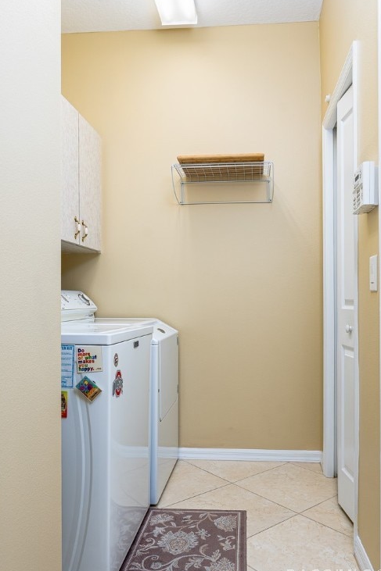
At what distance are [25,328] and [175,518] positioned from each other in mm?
1487

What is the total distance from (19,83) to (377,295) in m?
1.24

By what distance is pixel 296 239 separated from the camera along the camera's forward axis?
291 cm

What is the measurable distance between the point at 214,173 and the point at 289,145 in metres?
0.54

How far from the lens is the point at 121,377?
5.58ft

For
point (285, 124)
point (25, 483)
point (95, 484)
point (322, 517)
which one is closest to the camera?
point (25, 483)

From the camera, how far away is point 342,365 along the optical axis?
7.47 ft

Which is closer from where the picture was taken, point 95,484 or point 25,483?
point 25,483

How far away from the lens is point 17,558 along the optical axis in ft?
3.19

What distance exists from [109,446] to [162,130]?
2165mm

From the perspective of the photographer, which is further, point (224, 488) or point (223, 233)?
point (223, 233)

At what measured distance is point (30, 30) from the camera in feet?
3.53

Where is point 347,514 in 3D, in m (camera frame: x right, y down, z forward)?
(0.74, 1.08, 2.09)

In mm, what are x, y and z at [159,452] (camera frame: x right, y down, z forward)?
(-158, 870, 2317)

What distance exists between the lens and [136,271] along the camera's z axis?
119 inches

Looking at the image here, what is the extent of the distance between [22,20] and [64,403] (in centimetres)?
117

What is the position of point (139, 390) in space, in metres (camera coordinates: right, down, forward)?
(-0.23, 0.47, 1.98)

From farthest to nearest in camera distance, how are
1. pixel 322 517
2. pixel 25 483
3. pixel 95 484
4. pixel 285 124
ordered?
pixel 285 124, pixel 322 517, pixel 95 484, pixel 25 483

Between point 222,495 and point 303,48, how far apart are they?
2.78 meters

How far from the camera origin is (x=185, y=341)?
297 centimetres

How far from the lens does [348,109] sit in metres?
2.10

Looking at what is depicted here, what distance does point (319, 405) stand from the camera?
113 inches

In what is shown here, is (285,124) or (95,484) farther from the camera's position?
(285,124)
